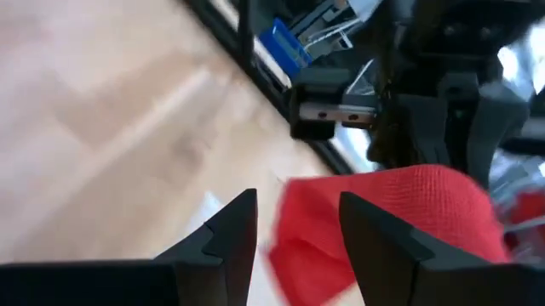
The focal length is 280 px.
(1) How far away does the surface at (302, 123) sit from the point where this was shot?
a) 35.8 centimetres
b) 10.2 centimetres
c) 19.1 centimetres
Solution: c
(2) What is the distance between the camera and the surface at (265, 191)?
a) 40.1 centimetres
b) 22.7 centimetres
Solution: a
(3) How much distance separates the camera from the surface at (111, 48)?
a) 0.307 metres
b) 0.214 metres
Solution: a
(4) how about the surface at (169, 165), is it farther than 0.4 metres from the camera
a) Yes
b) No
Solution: b
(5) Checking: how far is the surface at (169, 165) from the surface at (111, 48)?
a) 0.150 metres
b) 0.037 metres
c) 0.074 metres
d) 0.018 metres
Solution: a
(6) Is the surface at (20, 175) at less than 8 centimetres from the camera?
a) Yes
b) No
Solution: b
